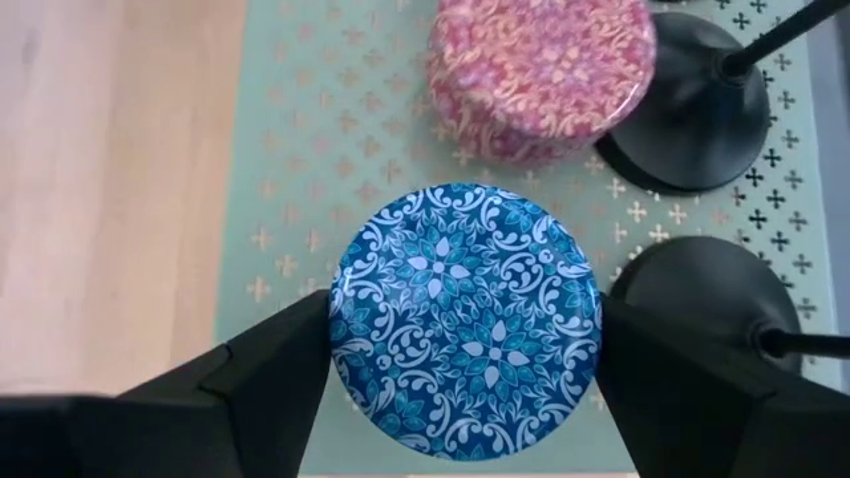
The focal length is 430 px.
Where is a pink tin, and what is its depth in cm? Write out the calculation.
Location: (543, 67)
Endpoints: (429, 82), (650, 82)
Size in pixels = 650 - 429 = 221 px
Physical size ≈ 6.0 cm
Distance from the camera = focal length · physical size / size in pixels = 430 · 6.0 / 221 = 11.7 cm
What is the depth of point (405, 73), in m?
0.15
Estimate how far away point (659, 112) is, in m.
0.14
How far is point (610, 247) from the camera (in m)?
0.14
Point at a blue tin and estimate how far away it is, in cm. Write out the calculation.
Location: (465, 323)
Endpoints: (330, 321), (600, 321)
Size in pixels = 600 - 330 = 270 px
Physical size ≈ 5.5 cm
Distance from the camera = focal length · physical size / size in pixels = 430 · 5.5 / 270 = 8.8 cm
